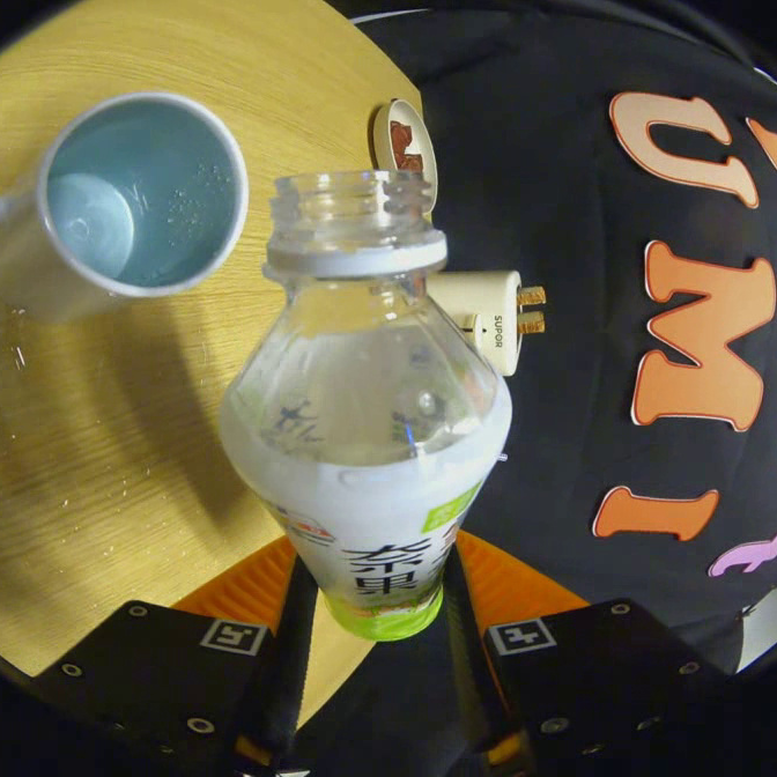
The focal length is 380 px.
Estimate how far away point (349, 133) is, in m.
0.385
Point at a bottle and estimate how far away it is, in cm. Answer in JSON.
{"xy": [364, 414], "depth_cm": 6.7}
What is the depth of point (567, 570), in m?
0.671
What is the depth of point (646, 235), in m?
0.508
